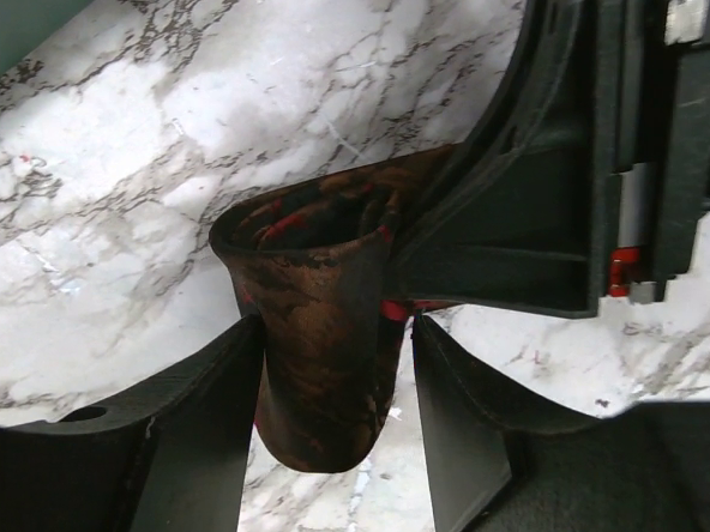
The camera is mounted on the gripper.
distance camera the surface at 644,38
Roughly is fine.

approximately 11 centimetres

How much further away from here is the surface at 410,255 than the surface at 552,114? Roughly is fine.

approximately 4 centimetres

what is distance between the surface at 644,38 and the surface at 268,366
Roughly is fine.

approximately 13 centimetres

Next: the surface at 398,10 or the surface at 268,366, which is closer to the camera?

the surface at 268,366

